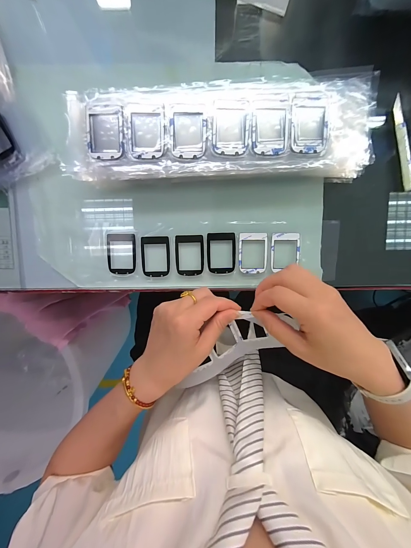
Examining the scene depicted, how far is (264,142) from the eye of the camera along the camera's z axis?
0.787 feet

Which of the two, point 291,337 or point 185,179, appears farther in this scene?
point 185,179

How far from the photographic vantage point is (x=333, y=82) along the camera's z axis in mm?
236

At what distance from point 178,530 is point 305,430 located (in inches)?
5.41

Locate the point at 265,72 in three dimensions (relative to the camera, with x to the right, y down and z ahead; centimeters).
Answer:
(7.2, -24.1, 28.4)

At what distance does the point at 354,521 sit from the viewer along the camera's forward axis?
0.182 meters

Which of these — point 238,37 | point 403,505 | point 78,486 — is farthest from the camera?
point 238,37

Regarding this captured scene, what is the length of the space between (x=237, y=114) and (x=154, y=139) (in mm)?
86

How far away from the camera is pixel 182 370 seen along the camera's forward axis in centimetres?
24.8

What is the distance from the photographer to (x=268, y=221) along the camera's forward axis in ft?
0.978

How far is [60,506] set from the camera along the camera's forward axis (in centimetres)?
23.8

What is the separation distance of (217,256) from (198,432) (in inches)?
7.59

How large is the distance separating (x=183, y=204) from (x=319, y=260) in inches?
7.43

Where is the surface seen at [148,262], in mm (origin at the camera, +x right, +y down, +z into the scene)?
(-72, -15, 304)

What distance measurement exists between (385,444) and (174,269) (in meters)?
0.350

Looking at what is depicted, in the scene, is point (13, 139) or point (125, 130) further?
point (13, 139)

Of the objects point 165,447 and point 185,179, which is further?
point 185,179

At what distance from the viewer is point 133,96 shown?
0.237 metres

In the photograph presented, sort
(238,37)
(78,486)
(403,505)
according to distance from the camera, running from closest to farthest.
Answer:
(403,505)
(78,486)
(238,37)

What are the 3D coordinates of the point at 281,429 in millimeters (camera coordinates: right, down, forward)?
(76, 155, 237)

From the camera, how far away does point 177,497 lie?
195mm

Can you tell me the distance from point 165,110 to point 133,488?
0.351 m

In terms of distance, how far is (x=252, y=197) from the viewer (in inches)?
11.52
